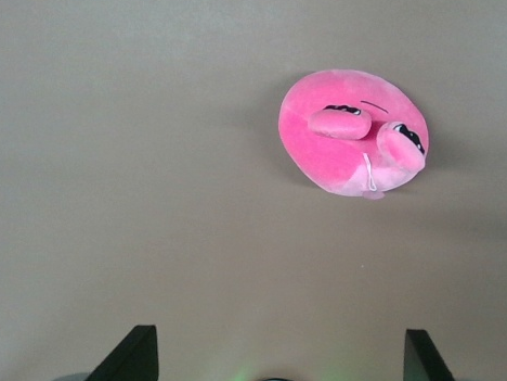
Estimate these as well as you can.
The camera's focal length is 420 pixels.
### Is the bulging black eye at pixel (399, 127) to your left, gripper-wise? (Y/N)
N

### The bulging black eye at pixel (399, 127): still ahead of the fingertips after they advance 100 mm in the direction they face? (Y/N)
Y

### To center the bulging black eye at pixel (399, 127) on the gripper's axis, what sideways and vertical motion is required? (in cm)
Right: 10.3 cm, then up: 10.9 cm

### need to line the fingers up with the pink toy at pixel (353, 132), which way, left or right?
Right

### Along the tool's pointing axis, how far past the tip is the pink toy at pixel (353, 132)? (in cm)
25.3 cm

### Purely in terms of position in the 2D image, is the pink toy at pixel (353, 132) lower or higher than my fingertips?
Higher

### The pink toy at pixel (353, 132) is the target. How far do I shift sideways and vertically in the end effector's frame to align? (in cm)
Right: 5.4 cm, then up: 10.2 cm

